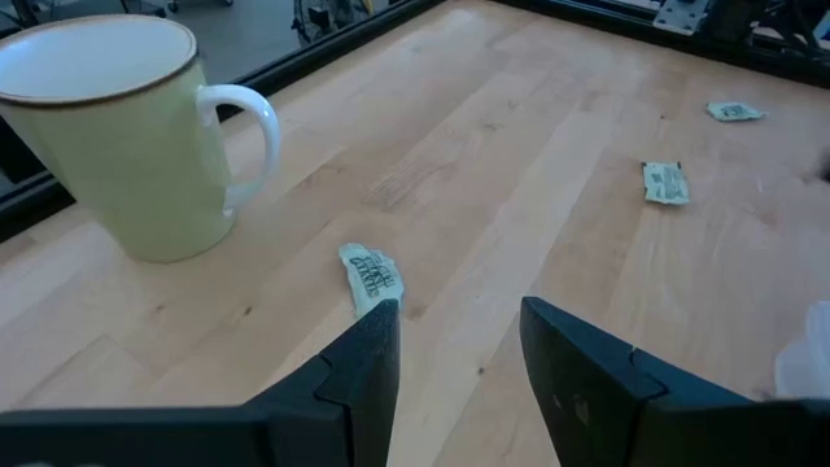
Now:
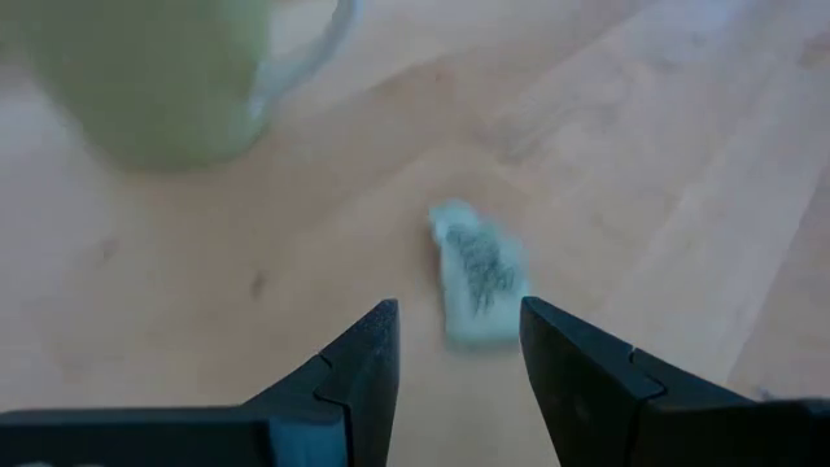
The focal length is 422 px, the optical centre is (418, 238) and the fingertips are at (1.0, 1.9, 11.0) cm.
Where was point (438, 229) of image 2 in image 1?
[344, 261]
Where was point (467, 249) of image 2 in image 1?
[361, 268]
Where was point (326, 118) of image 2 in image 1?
[271, 210]
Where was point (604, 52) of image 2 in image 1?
[449, 127]
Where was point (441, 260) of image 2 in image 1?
[348, 277]
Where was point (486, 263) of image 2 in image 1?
[374, 274]
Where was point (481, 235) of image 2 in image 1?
[370, 259]
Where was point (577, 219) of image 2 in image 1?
[431, 237]
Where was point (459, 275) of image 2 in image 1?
[359, 283]
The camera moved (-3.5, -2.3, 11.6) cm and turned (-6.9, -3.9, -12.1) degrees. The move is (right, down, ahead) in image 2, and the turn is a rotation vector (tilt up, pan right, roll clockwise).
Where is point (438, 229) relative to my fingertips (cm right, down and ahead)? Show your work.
Match in image 1: (344, 261)
Lens distortion: small
Corrected for the turn = (344, 261) rotated by (6.9, 3.9, 12.1) degrees = (375, 198)
Parallax in x = 375 - 438 = -63 px
Pixels from centre = 375 - 418 = -43 px
Depth = (focal length * move right - pixels from centre * move ahead) / parallax = (422 * (-3.5) - (-43) * 11.6) / (-63) = (-1477 - (-498.8)) / (-63) = -978.2 / (-63) = 15.5 cm
Right of the camera = (x - centre x) * depth / focal length = (438 - 418) * 15.5 / 422 = 0.7 cm
Down from the camera = (y - centre y) * depth / focal length = (229 - 238) * 15.5 / 422 = -0.3 cm
From the fingertips = (right, down, depth) - fingertips = (0.7, -0.3, 15.5) - (1.0, 1.9, 11.0) = (-0.3, -2.2, 4.5) cm
Would closing now pinch that exact spot? no
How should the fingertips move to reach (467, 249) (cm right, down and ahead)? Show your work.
Match in image 1: (361, 268)
Lens distortion: small
Corrected for the turn = (361, 268) rotated by (6.9, 3.9, 12.1) degrees = (390, 208)
Parallax in x = 390 - 467 = -77 px
Pixels from centre = 390 - 418 = -28 px
Depth = (focal length * move right - pixels from centre * move ahead) / parallax = (422 * (-3.5) - (-28) * 11.6) / (-77) = (-1477 - (-324.8)) / (-77) = -1152.2 / (-77) = 15.0 cm
Right of the camera = (x - centre x) * depth / focal length = (467 - 418) * 15.0 / 422 = 1.7 cm
Down from the camera = (y - centre y) * depth / focal length = (249 - 238) * 15.0 / 422 = 0.4 cm
From the fingertips = (right, down, depth) - fingertips = (1.7, 0.4, 15.0) - (1.0, 1.9, 11.0) = (0.7, -1.5, 4.0) cm
Would closing now pinch that exact spot? no
